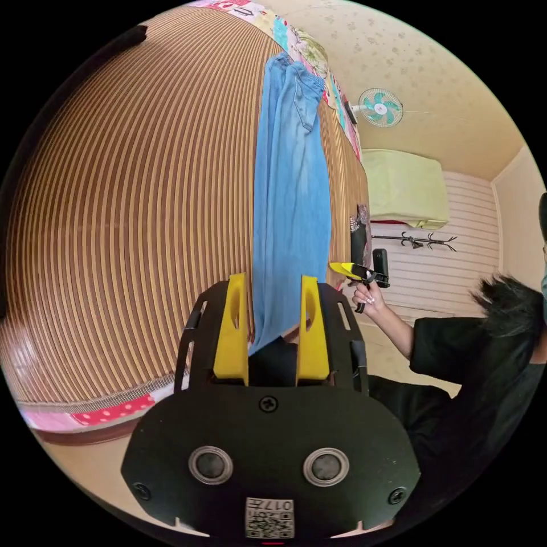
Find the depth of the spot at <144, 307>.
Approximately 12.6 centimeters.
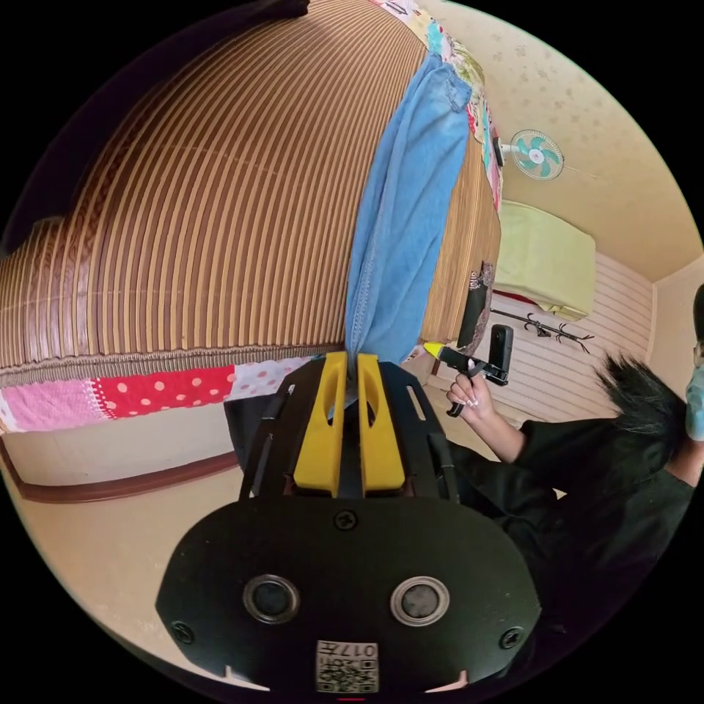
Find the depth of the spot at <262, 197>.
Approximately 13.4 centimeters.
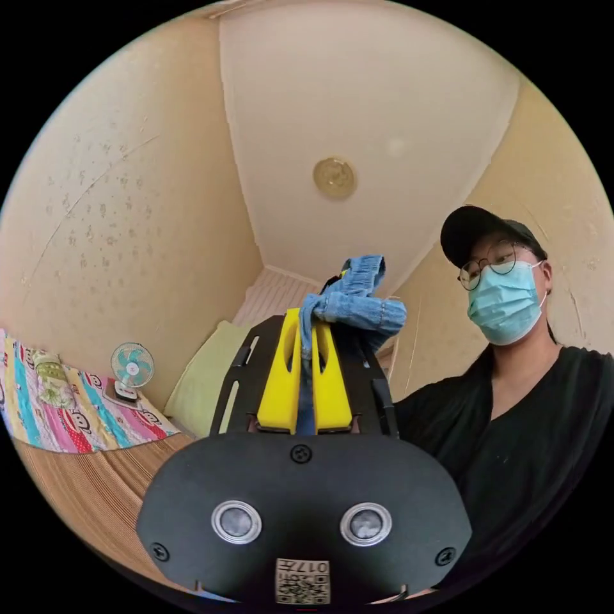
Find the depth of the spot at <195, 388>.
Approximately 181.6 centimeters.
